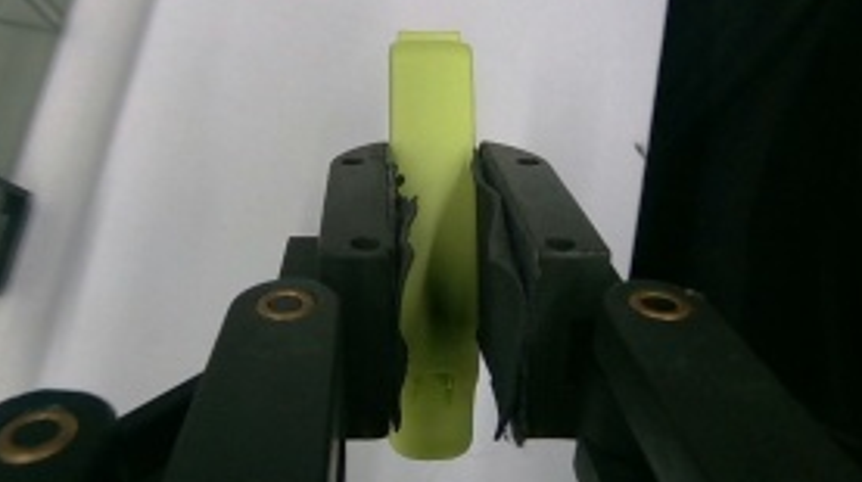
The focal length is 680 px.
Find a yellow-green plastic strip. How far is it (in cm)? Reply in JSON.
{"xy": [431, 110], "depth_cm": 9.5}
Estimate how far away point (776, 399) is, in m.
0.062
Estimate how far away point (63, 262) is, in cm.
16.7
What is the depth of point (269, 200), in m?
0.169
